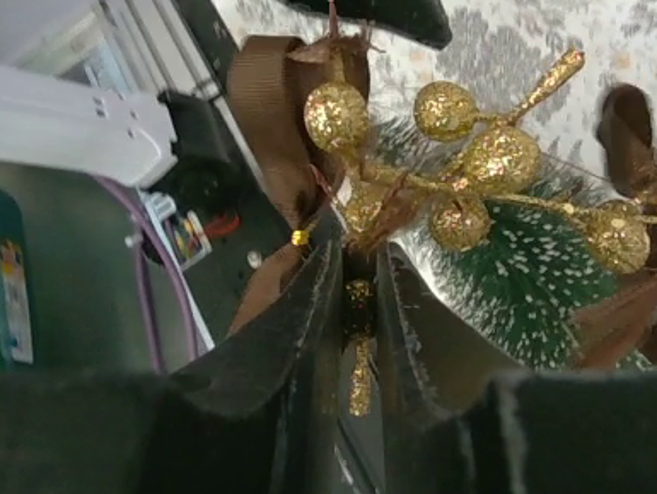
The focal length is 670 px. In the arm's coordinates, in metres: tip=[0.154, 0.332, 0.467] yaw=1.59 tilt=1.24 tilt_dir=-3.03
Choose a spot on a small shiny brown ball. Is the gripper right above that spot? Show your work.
Small shiny brown ball: at (335, 110)
Where the gripper would land: (355, 256)
Gap right in the image ~ 0.001 m
Gap up in the image ~ 0.029 m
Image right, in the arm's axes = (cos(yaw), sin(yaw)) = (cos(1.59), sin(1.59)) = (-0.019, 1.000)
Image up, in the arm's axes = (-sin(yaw), cos(yaw)) = (-1.000, -0.019)
Move = gap right * image right + gap up * image up = 0.001 * (-0.019, 1.000) + 0.029 * (-1.000, -0.019) = (-0.029, 0.000) m
New position = tip + move = (0.154, 0.332) + (-0.029, 0.000) = (0.125, 0.332) m
Length of the move = sqrt((-0.029)**2 + 0.000**2) = 0.029 m
Lined up (within 0.02 m)? 0.029 >= 0.02, so no
